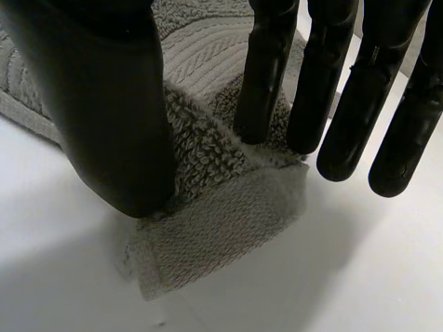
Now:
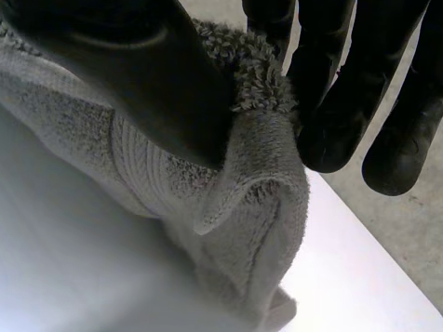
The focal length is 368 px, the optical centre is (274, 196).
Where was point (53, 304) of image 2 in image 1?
[44, 230]
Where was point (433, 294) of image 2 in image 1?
out of view
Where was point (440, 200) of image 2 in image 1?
out of view
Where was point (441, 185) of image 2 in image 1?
out of view
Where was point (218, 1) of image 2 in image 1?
out of view
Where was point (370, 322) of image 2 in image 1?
out of view
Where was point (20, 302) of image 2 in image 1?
out of view
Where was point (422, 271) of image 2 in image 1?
out of view
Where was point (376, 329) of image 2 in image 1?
out of view
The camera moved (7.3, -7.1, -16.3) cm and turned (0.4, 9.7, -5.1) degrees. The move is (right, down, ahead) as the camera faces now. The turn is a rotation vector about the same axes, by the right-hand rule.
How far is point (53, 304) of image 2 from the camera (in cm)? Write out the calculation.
Same point in image 1: (44, 230)
Lens distortion: small
Without the rotation = (44, 230) rotated by (-0.4, -9.7, 5.1) degrees = (-57, 211)
Disparity in x = -57 - 53 = -110 px
Pixels from centre = -57 - 274 = -331 px
Depth = (focal length × move right - pixels from centre × move ahead) / disparity = (368 × 7.3 - (-331) × (-16.3)) / (-110) = (2686.4 - 5395.3) / (-110) = -2708.9 / (-110) = 24.6 cm
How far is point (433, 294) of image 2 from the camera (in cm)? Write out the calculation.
Same point in image 1: out of view, so can't triangulate
Depth by eye ≈ 70.2 cm
